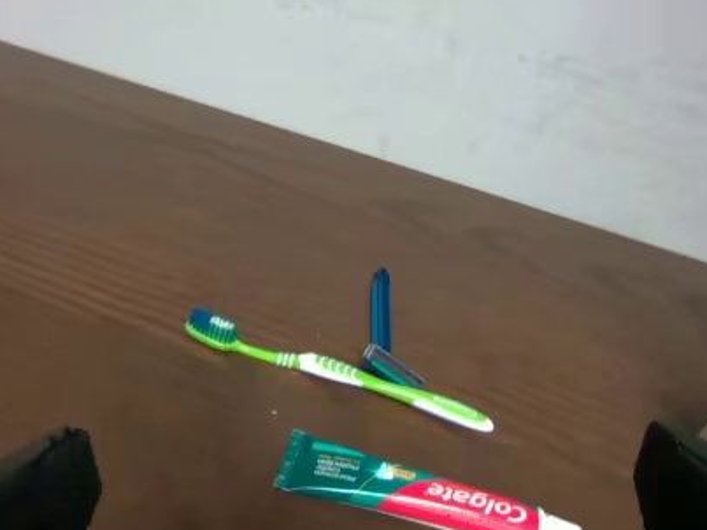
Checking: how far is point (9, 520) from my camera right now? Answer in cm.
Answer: 7.4
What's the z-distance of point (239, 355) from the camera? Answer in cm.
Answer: 33.1
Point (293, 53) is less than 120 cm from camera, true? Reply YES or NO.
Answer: YES
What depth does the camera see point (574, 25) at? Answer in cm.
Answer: 51.4
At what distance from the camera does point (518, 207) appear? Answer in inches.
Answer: 23.7
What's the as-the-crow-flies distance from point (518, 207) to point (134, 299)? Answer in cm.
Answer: 40.8
